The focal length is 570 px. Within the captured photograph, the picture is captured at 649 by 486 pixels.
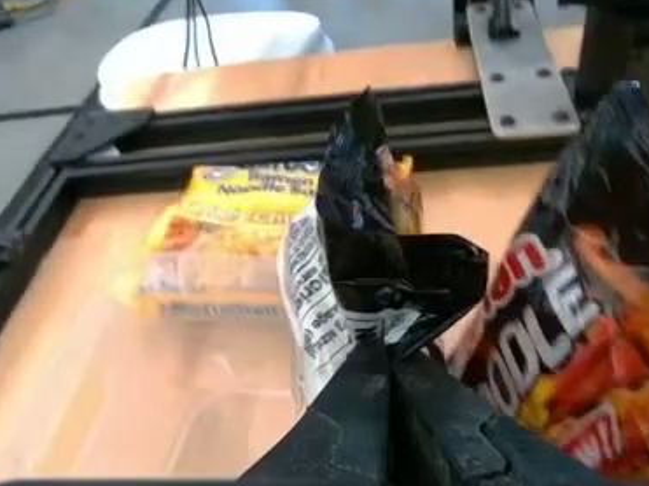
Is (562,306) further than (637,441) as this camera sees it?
Yes

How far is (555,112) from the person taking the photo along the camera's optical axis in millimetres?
336

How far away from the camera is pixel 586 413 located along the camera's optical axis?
115 millimetres

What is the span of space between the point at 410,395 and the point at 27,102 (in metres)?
2.729

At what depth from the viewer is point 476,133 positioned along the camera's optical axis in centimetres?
34.0

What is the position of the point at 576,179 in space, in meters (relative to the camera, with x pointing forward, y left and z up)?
(0.137, -0.061, 0.015)

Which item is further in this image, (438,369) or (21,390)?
(21,390)

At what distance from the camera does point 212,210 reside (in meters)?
0.304

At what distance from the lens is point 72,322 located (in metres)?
0.307

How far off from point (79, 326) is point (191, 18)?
2.357 ft

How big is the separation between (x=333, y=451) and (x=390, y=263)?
0.052m

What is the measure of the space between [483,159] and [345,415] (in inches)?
11.58

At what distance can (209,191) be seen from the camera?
31.8 centimetres

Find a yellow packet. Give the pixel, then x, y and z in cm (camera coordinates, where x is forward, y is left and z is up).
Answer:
(228, 226), at (29.2, 4.9, 0.8)

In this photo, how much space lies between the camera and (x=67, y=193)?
1.241 feet

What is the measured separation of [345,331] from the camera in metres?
0.106

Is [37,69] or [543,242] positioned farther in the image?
[37,69]

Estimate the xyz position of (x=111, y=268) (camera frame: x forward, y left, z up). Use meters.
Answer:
(0.335, 0.125, -0.015)
